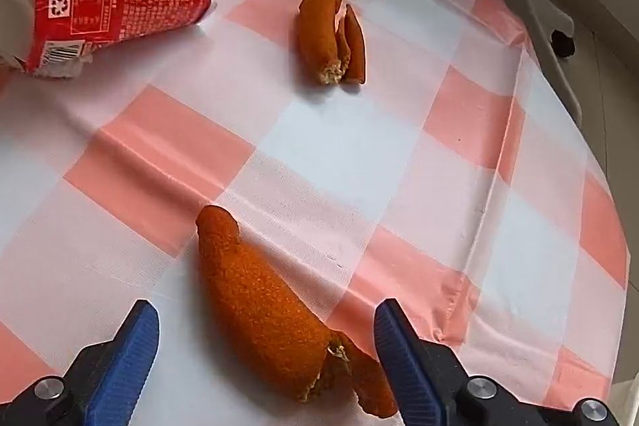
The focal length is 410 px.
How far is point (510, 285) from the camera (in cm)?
15.7
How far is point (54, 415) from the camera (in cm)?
6.7
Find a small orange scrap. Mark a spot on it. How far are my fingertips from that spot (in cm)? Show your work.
Where the fingertips would meet: pixel (272, 319), depth ≈ 12.9 cm
Small orange scrap: pixel (275, 334), depth ≈ 11.9 cm
Forward = object depth - fingertip depth = 11.9 - 12.9 = -1.0 cm
Right of the fingertips ≈ 0.1 cm
Down from the fingertips ≈ 0.2 cm
Total distance = sqrt(forward^2 + right^2 + down^2) = sqrt((-1.0)^2 + 0.1^2 + 0.2^2) = 1.0 cm
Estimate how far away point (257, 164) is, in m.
0.159
